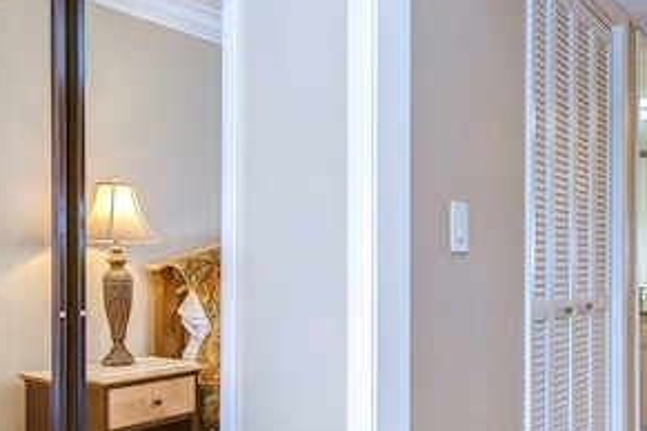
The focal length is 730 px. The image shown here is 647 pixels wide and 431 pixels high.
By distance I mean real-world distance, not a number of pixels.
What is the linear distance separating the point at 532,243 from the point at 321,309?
3.13 ft

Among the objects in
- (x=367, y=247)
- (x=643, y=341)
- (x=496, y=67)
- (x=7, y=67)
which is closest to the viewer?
(x=367, y=247)

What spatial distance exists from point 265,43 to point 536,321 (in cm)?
125

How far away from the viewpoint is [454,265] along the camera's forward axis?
1759 mm

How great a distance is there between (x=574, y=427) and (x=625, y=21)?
1.70 metres

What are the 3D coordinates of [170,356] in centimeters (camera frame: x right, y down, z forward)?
(-46, 43, 218)

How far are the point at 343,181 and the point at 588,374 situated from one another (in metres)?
1.71

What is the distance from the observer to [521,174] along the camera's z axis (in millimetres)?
2118

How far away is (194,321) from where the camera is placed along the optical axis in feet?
6.97

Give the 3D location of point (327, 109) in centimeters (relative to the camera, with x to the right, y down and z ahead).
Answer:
(1, -21, 148)

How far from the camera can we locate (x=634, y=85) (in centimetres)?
312

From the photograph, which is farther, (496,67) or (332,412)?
(496,67)

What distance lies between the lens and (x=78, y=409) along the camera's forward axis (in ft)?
7.04

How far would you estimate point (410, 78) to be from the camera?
1566mm

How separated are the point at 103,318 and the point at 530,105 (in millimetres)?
1437

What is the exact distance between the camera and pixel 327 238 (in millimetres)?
1466

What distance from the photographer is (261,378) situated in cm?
157

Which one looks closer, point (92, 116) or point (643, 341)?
point (92, 116)

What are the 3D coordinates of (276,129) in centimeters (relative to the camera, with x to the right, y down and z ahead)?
(-10, -18, 156)

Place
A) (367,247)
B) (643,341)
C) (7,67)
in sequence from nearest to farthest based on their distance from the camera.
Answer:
(367,247) → (7,67) → (643,341)

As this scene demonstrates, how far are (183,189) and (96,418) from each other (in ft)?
2.48

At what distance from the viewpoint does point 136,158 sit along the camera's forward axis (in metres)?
2.13
